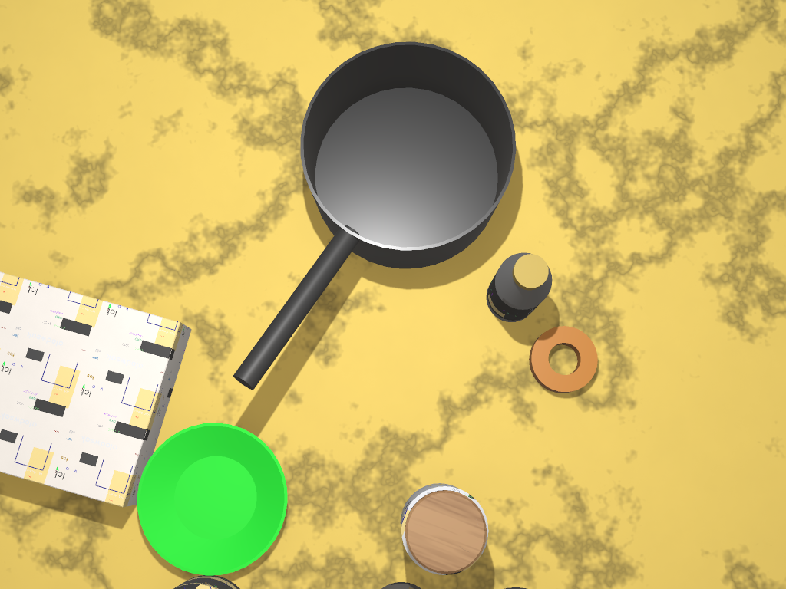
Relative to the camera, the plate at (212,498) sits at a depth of 1055 mm.
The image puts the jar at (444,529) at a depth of 928 mm.
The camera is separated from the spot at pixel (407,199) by 1100 mm.
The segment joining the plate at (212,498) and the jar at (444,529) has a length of 255 mm.
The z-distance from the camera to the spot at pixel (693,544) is 1053 mm.
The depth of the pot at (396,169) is 1105 mm.
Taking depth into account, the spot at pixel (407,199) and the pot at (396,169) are 34 mm apart.
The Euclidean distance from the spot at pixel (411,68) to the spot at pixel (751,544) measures 576 mm.
